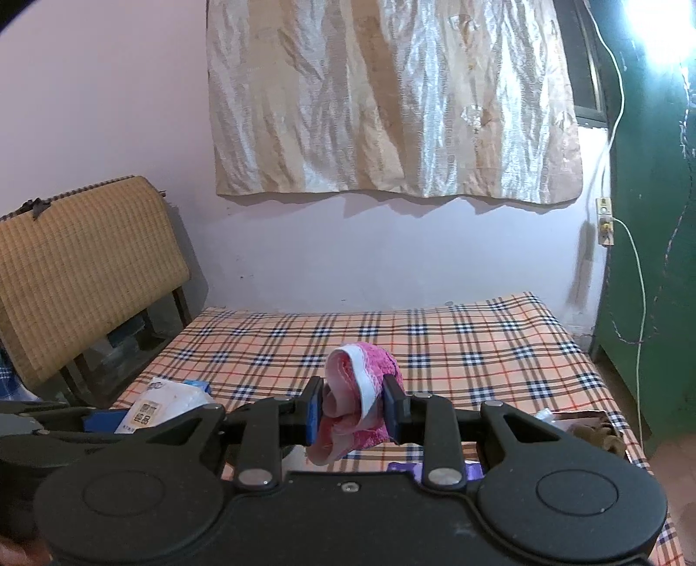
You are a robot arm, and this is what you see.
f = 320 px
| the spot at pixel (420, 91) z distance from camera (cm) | 78 |
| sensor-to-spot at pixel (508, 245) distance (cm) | 98 |
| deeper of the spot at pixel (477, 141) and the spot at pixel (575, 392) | spot at pixel (477, 141) |
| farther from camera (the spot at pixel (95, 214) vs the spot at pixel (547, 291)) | spot at pixel (547, 291) |
